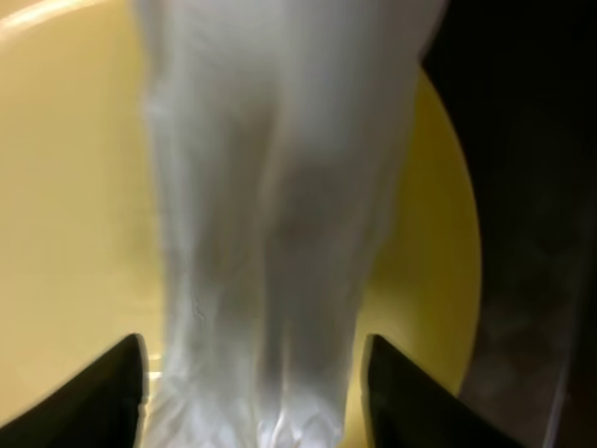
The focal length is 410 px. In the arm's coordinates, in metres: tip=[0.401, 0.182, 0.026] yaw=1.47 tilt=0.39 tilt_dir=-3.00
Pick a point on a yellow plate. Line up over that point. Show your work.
Yellow plate: at (9, 281)
Going straight down, the gripper lands at: (254, 349)
Error right in the picture ≈ -0.082 m
Error up in the picture ≈ 0.013 m
Picture right, in the arm's axes = (cos(yaw), sin(yaw)) = (cos(1.47), sin(1.47)) = (0.101, 0.995)
Picture up, in the arm's axes = (-sin(yaw), cos(yaw)) = (-0.995, 0.101)
Move = error right × picture right + error up × picture up = -0.082 × (0.101, 0.995) + 0.013 × (-0.995, 0.101) = (-0.021, -0.080) m
New position = tip + move = (0.401, 0.182) + (-0.021, -0.080) = (0.380, 0.102) m
Distance to move = √((-0.021)² + (-0.080)²) = 0.083 m
Lined up to begin with (within 0.02 m)? 0.083 ≥ 0.02, so no
